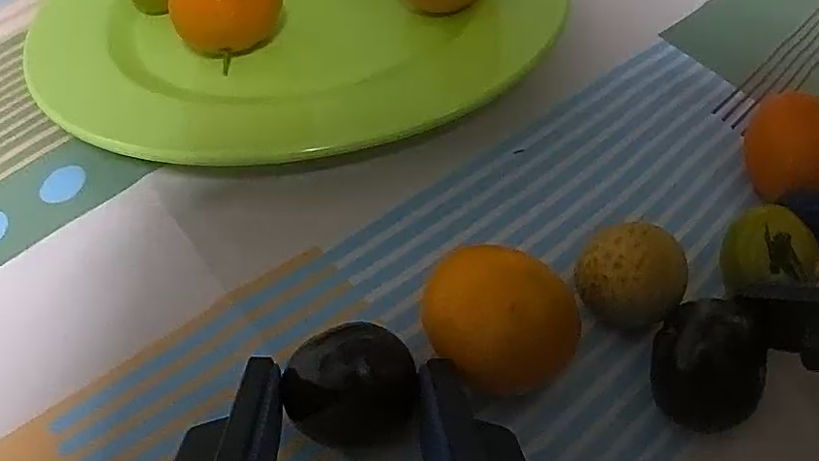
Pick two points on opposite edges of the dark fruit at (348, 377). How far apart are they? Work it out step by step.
Actual span ≈ 2.5 cm
Edge pixels: (341, 324), (358, 447)
Span in the image = √((358 - 341)² + (447 - 324)²) = 124 px
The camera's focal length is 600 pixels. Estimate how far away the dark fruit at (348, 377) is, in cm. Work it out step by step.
Depth = focal length · actual span / span in the image = 600 · 2.5 / 124 = 12.1 cm
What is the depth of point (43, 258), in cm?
16.3
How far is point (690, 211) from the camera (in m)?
0.16
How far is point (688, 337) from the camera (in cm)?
10.9
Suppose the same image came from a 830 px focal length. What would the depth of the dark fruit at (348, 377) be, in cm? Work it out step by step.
Depth = focal length · actual span / span in the image = 830 · 2.5 / 124 = 16.7 cm
